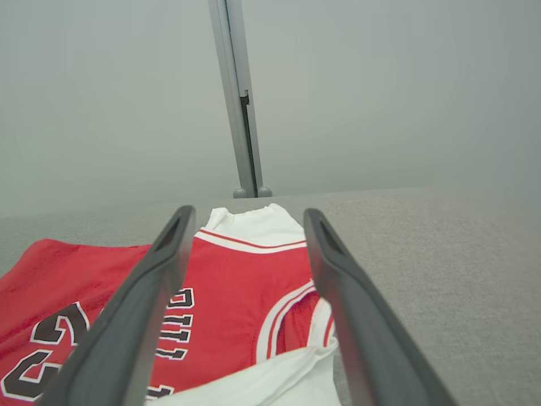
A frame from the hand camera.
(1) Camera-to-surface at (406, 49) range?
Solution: Somewhere near 0.579 meters.
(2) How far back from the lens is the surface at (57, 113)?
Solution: 0.691 meters.
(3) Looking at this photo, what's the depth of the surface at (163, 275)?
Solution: Somewhere near 0.075 meters.
